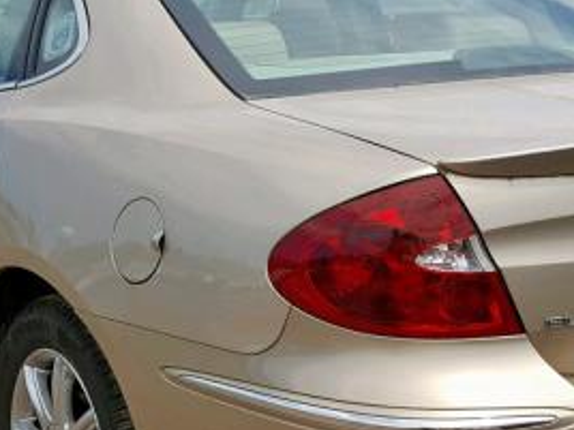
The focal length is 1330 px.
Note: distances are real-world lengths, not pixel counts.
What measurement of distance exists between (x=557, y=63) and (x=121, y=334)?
3.93 ft

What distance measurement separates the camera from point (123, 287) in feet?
8.48

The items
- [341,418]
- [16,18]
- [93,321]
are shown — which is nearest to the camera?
[341,418]

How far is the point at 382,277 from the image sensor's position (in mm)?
2249

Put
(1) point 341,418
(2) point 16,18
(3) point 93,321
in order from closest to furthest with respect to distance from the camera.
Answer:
(1) point 341,418 → (3) point 93,321 → (2) point 16,18

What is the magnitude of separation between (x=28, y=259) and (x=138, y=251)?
0.41 metres

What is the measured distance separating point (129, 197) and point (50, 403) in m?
0.65

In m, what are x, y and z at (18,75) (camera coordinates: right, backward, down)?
(-0.64, -3.22, -0.33)

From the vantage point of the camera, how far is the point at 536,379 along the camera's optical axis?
2.25 m

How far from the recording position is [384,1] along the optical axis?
125 inches

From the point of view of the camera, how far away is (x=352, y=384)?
2232 mm

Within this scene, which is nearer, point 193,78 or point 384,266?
point 384,266

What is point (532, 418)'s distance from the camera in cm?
221

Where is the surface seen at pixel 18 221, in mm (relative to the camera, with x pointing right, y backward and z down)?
(-584, -2930, 15)

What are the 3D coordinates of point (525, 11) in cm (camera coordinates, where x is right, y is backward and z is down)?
(59, -332, -51)

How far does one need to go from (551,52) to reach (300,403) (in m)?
1.25

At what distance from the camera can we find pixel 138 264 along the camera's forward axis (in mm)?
2559

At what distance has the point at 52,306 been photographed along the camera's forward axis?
2.90m

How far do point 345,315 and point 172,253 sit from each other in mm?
397

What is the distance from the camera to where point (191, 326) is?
95.6 inches

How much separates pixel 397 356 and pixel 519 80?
0.88 m

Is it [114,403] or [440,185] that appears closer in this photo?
[440,185]

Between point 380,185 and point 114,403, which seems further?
point 114,403
